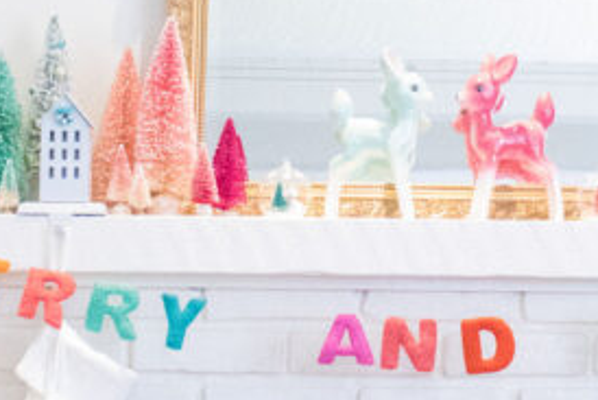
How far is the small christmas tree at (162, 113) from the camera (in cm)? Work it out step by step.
Edge pixels: (167, 19), (166, 208)
Real span ≈ 34.5 cm
Span in pixels = √((167 - 166)² + (208 - 19)²) = 189 px
Focal length ≈ 1650 px
Depth = focal length · real span / span in pixels = 1650 · 34.5 / 189 = 301.2 cm
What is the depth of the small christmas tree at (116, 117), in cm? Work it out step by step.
Edge pixels: (121, 57), (107, 198)
Real span ≈ 26.2 cm
Span in pixels = √((121 - 107)² + (198 - 57)²) = 142 px
Depth = focal length · real span / span in pixels = 1650 · 26.2 / 142 = 304.4 cm
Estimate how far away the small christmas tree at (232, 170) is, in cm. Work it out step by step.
Edge pixels: (224, 122), (235, 210)
Real span ≈ 16.3 cm
Span in pixels = √((235 - 224)² + (210 - 122)²) = 89 px
Depth = focal length · real span / span in pixels = 1650 · 16.3 / 89 = 302.2 cm
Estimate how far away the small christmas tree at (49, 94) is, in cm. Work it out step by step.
Edge pixels: (56, 16), (32, 193)
Real span ≈ 33.0 cm
Span in pixels = √((56 - 32)² + (193 - 16)²) = 179 px
Depth = focal length · real span / span in pixels = 1650 · 33.0 / 179 = 304.2 cm
